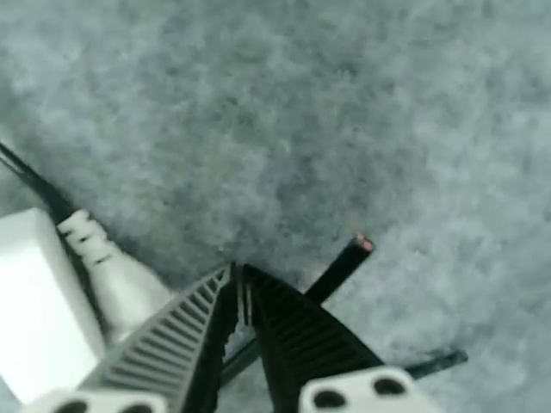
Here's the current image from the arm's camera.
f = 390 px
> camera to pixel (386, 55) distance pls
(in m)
Approximately 0.093 meters.
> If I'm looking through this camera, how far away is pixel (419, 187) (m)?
It's about 0.106 meters away.
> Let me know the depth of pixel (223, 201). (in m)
Roughly 0.105 meters from the viewpoint.
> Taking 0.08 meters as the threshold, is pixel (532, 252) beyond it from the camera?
yes
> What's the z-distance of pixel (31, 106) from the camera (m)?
0.094 meters, roughly.
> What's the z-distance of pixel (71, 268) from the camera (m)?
Approximately 0.104 meters.
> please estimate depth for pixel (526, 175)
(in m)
Maybe 0.106 meters.
